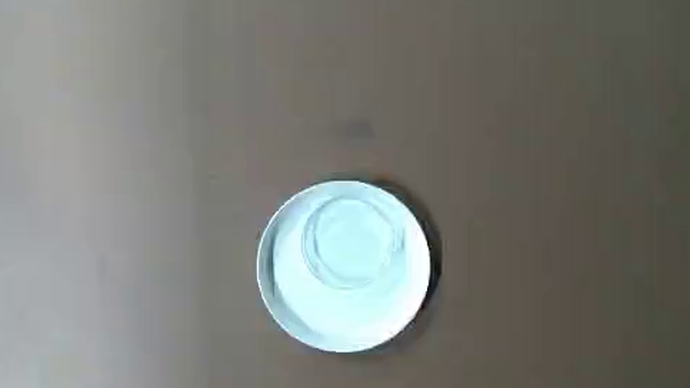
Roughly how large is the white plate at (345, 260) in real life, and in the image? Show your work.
Physical span ≈ 18.5 cm
Opposite edges: (257, 266), (430, 266)
Span in the image = 430 - 257 = 173 px
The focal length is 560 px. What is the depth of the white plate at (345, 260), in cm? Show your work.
Distance from the camera = focal length * physical span / span in the image = 560 * 18.5 / 173 = 59.9 cm
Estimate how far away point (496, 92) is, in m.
0.588
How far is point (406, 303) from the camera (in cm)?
60.1
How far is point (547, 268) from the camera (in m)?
0.603
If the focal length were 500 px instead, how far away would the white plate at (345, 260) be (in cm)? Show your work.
Distance from the camera = focal length * physical span / span in the image = 500 * 18.5 / 173 = 53.5 cm
